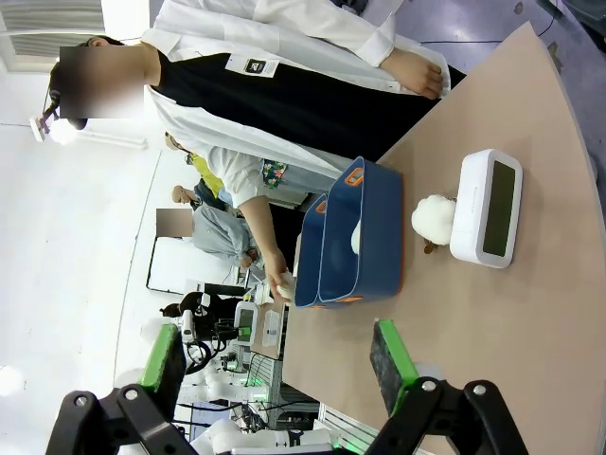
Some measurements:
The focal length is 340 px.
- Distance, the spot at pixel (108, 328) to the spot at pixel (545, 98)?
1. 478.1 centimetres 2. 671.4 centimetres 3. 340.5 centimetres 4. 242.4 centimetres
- 1. 478.1 centimetres
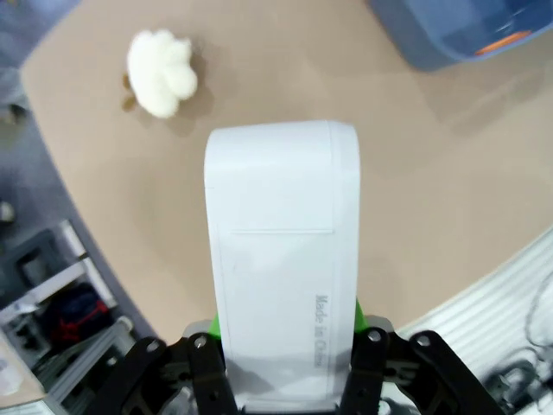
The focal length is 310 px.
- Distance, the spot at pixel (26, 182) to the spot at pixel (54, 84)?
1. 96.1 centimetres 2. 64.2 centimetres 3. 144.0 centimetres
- 3. 144.0 centimetres
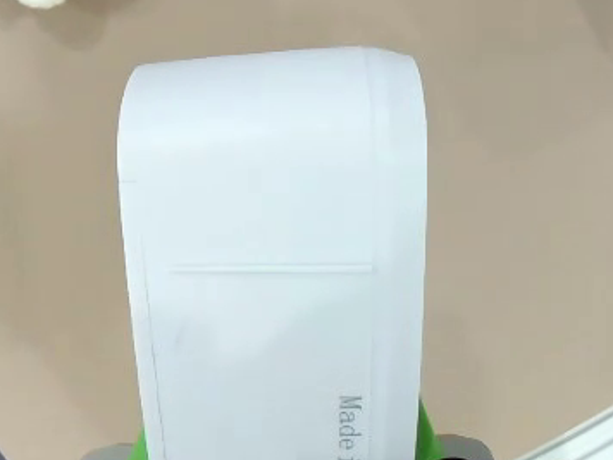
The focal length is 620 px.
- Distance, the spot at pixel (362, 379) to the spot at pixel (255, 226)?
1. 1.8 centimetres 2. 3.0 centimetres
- 2. 3.0 centimetres
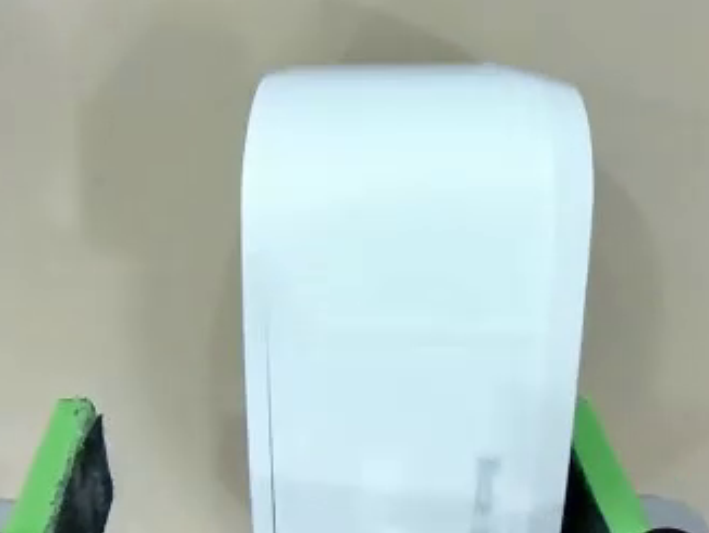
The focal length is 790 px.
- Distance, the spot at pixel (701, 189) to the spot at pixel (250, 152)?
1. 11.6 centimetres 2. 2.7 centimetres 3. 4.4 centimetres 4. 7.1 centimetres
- 1. 11.6 centimetres
